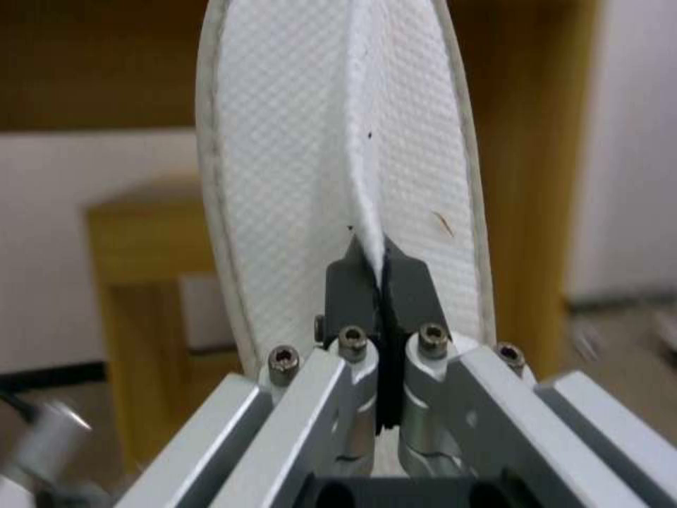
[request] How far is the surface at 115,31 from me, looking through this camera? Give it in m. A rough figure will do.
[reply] 0.39
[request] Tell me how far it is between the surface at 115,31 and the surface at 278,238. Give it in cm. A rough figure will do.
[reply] 39
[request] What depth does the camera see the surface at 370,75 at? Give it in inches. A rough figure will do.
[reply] 6
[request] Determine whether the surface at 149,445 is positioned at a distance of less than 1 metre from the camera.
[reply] yes
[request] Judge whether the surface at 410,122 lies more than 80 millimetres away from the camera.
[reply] yes
